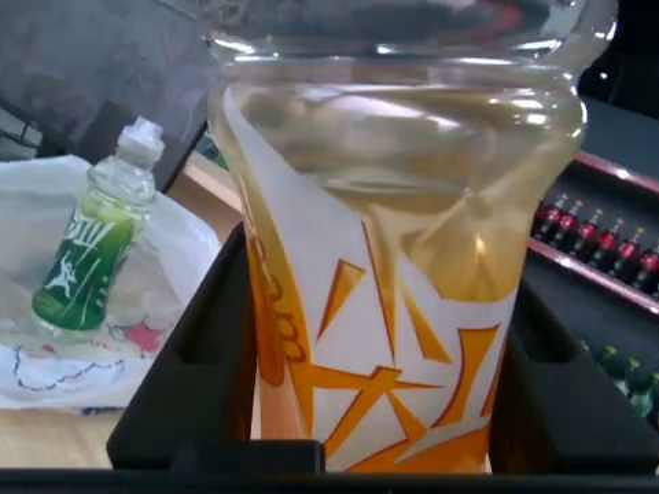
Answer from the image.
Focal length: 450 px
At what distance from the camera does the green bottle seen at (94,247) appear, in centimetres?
43.0 cm

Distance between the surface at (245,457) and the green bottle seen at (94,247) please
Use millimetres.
428 mm

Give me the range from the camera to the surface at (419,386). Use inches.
3.1 in

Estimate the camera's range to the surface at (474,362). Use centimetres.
7.9 cm

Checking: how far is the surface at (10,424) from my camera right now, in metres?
0.332 m

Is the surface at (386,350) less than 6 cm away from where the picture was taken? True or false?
False

